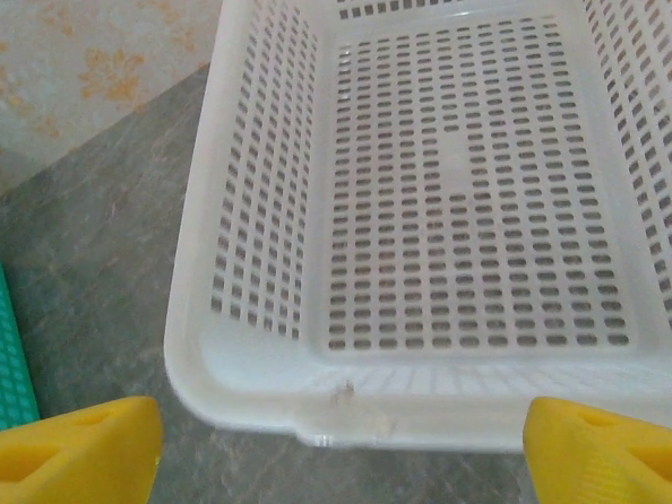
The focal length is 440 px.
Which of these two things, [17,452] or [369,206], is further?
[369,206]

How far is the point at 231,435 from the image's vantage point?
0.27 m

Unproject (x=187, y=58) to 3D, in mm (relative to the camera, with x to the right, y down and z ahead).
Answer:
(-133, -174, 396)

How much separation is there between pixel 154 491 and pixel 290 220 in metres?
0.19

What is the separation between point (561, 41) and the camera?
32.7cm

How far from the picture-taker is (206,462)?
0.27 metres

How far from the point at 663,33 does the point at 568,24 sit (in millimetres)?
99

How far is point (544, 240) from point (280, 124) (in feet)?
0.60

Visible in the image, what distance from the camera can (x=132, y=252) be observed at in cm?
34.3

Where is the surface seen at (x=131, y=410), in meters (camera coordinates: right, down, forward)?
(-0.039, 0.030, 0.084)

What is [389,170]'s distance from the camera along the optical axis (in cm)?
31.6

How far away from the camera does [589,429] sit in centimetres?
7.4

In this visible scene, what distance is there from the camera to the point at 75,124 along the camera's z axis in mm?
390

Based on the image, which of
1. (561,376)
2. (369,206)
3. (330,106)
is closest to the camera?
(561,376)

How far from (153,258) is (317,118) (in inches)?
6.44

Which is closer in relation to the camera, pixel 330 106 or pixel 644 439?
pixel 644 439

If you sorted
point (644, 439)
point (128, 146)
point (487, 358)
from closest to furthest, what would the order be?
point (644, 439) < point (487, 358) < point (128, 146)

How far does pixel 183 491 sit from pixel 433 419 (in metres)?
0.19

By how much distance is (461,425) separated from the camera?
152 mm

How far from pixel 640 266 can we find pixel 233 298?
0.768 ft

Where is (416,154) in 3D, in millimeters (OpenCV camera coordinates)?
(57, -69, 312)

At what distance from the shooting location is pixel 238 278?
0.23m

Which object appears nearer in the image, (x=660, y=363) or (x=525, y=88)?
(x=660, y=363)
